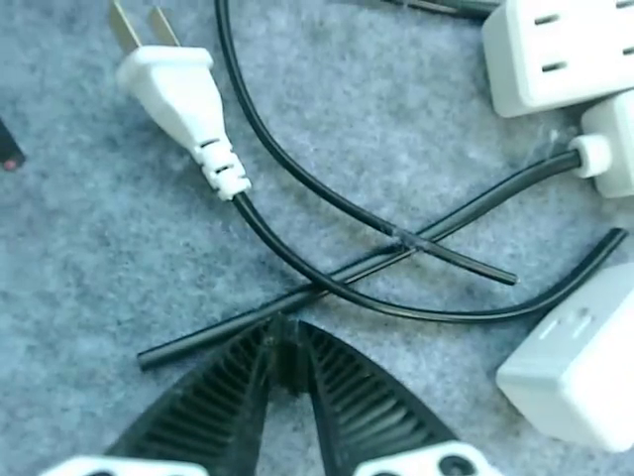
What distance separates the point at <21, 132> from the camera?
4.6 in

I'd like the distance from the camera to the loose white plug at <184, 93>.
4.2 in

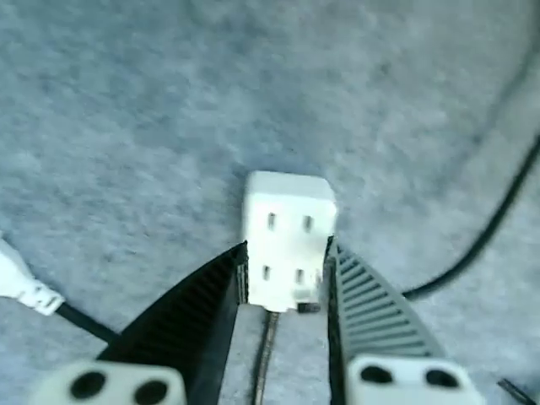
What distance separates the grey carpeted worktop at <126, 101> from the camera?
5.2 in

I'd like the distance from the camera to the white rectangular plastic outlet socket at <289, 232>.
5.0 in

